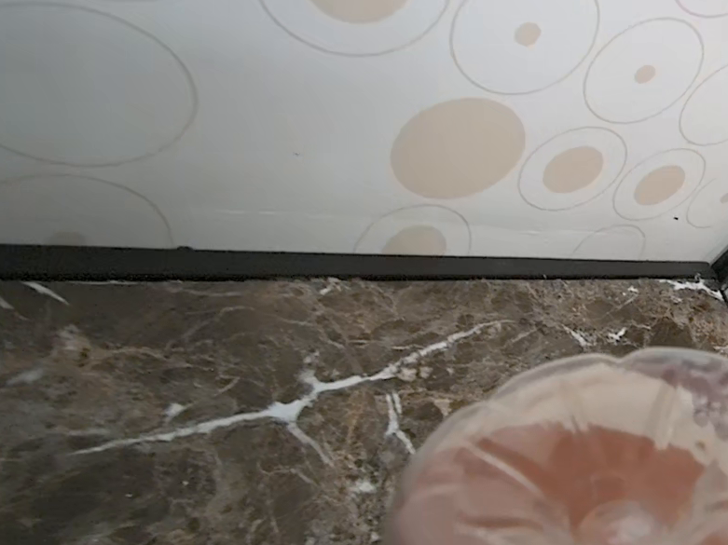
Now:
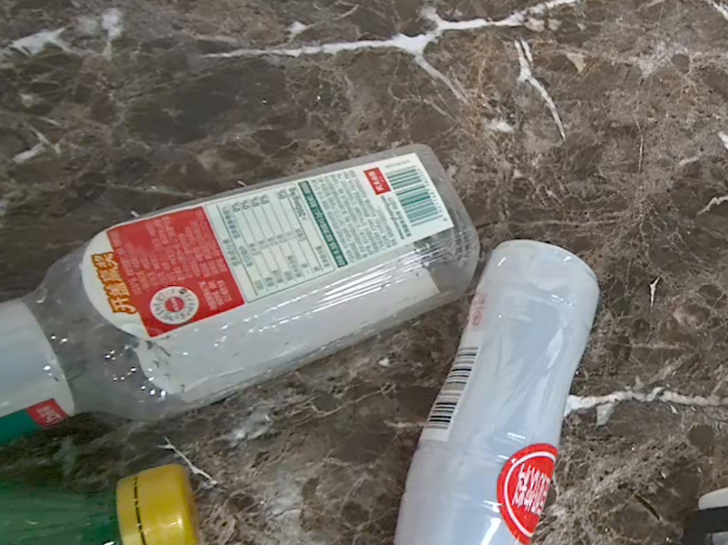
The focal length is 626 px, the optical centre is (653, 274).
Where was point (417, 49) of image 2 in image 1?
[290, 416]
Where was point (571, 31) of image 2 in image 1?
[441, 376]
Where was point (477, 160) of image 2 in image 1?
[337, 528]
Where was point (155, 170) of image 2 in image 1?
out of view
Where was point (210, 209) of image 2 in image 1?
out of view
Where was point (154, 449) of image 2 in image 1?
out of view
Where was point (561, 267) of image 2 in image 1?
out of view
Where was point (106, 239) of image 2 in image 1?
out of view
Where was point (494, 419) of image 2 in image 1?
out of view
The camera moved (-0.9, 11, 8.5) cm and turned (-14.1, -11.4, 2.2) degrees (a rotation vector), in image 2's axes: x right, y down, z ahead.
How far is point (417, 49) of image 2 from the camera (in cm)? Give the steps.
Match in image 1: (290, 416)
Lens distortion: small, but non-square pixels can throw off triangulation
Estimated depth ~ 36.5 cm
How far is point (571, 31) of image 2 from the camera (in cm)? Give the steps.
Match in image 1: (441, 376)
Lens distortion: small, but non-square pixels can throw off triangulation
Estimated depth ~ 42.5 cm
